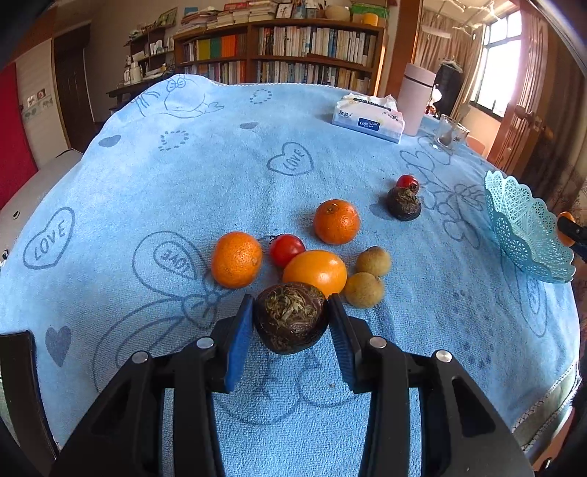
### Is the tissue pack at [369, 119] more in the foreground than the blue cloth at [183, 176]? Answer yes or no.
No

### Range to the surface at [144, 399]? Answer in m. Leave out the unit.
0.044

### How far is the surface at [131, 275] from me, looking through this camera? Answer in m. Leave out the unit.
0.147

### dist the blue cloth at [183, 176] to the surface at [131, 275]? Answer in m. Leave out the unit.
0.136

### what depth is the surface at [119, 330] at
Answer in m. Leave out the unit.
0.117

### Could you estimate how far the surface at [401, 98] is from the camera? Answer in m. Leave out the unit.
0.354

